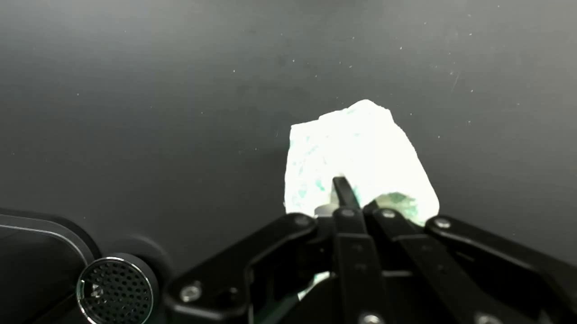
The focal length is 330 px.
Pick the farther one: pixel x=341, y=249 or pixel x=140, y=214.
A) pixel x=341, y=249
B) pixel x=140, y=214
-> B
how far between pixel x=89, y=247 and pixel x=341, y=249
A) 15 inches
B) 10 inches
-> A
does the camera sit more than 30 inches from pixel x=89, y=247
A) Yes
B) No
-> B
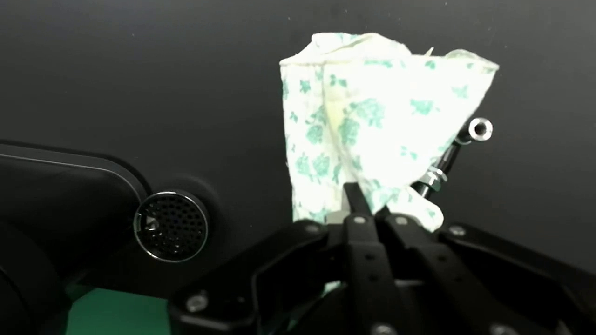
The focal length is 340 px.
Pick the farther one: pixel x=477, y=311 or pixel x=207, y=175.
A) pixel x=207, y=175
B) pixel x=477, y=311
-> A
how far between pixel x=541, y=117 and pixel x=79, y=73
A) 22 inches
B) 42 inches
-> A
does the camera sit more than 34 inches from pixel x=541, y=117
A) No
B) Yes
-> A
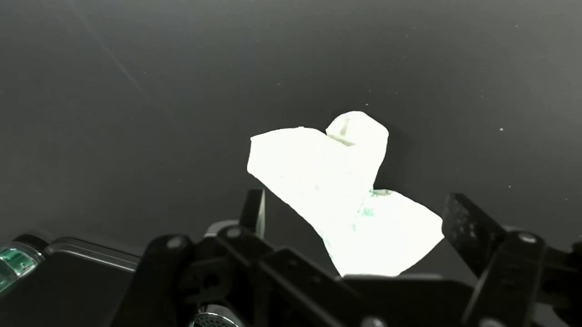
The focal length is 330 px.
Pick the farther one: pixel x=338, y=160 or pixel x=536, y=259.
A) pixel x=338, y=160
B) pixel x=536, y=259
-> A
how far between pixel x=338, y=160 and pixel x=56, y=251
A) 18 inches
B) 9 inches
C) 6 inches
D) 13 inches
-> A
does the camera sit more than 40 inches from pixel x=56, y=251
A) No
B) Yes
-> A
